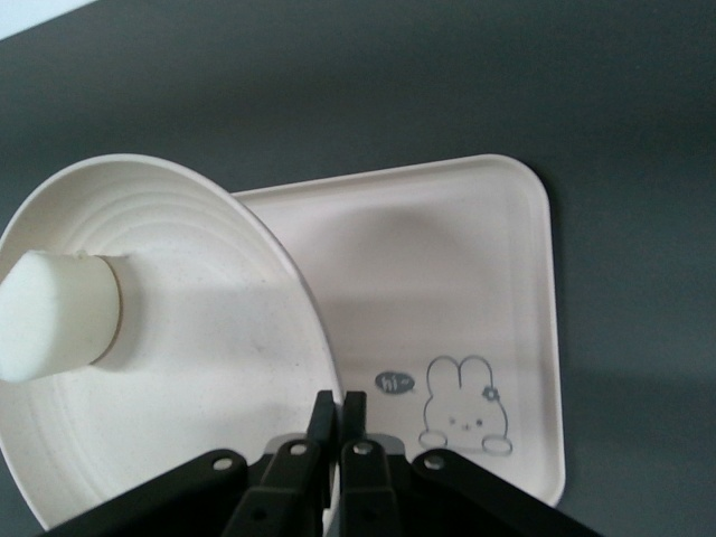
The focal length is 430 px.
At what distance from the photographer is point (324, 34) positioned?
0.947 feet

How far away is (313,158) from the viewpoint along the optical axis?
0.978 ft

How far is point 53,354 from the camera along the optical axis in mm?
175

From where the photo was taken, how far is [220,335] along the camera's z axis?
0.186 meters

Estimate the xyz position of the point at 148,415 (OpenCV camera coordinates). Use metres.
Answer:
(-0.100, 0.068, 0.202)

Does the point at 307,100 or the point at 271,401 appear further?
the point at 307,100

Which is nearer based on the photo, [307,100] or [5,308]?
[5,308]

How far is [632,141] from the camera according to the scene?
0.228 meters

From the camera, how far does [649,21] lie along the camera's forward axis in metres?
0.223

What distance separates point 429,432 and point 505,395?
56 millimetres

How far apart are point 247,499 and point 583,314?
0.214 meters

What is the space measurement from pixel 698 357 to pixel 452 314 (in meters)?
0.130

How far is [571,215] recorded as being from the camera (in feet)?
0.793

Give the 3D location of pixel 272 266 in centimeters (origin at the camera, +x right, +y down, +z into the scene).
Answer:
(-3.5, -0.1, 17.1)

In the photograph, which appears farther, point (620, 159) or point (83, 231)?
point (620, 159)

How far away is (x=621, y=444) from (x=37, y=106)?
536 mm

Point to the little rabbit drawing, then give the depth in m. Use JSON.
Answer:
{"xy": [463, 415], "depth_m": 0.271}

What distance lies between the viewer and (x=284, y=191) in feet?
1.006
